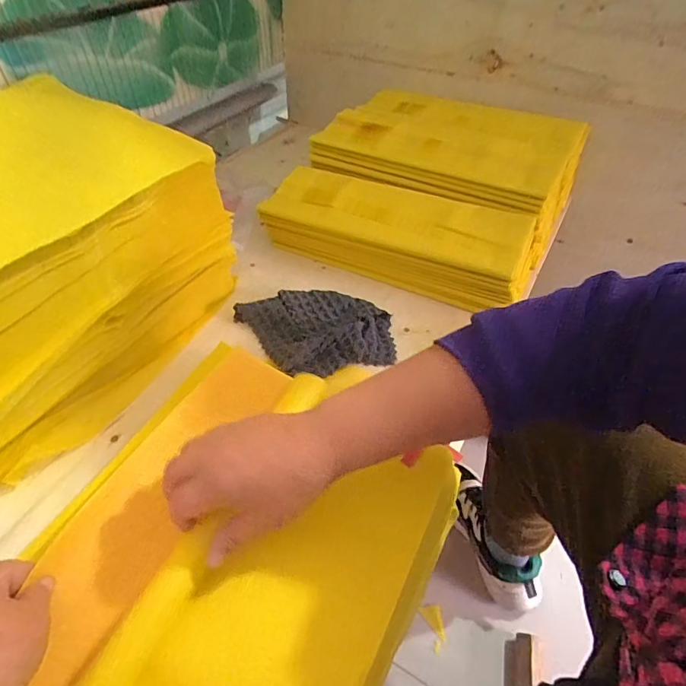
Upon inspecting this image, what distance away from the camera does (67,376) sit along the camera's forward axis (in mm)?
425

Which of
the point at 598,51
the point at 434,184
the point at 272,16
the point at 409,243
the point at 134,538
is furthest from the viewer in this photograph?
the point at 272,16

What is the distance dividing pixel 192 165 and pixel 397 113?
0.47 metres

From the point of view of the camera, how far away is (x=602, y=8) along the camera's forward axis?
67.7 cm

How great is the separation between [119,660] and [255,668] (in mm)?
93

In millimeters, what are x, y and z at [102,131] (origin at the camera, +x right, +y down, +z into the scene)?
(-238, -209, 436)

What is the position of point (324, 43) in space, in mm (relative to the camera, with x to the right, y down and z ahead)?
(-38, -607, 893)

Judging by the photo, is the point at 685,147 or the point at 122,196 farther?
the point at 685,147

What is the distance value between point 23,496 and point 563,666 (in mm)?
743

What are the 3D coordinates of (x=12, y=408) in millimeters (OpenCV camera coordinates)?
(-284, 57, 378)

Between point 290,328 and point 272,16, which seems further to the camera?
point 272,16

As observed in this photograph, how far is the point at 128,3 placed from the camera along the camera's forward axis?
623mm

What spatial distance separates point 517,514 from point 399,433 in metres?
0.40

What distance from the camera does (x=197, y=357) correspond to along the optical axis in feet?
1.69

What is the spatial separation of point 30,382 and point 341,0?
2.821 ft

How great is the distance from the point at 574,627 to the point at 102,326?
80.0 centimetres

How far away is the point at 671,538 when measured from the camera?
0.37 meters

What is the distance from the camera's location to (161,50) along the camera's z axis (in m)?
0.70

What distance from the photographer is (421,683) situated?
648 mm

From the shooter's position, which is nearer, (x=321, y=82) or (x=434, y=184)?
(x=434, y=184)

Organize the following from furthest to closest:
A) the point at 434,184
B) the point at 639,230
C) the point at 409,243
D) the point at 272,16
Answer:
the point at 272,16, the point at 639,230, the point at 434,184, the point at 409,243

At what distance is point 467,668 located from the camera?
66.3cm

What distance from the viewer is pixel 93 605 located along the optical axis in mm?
311
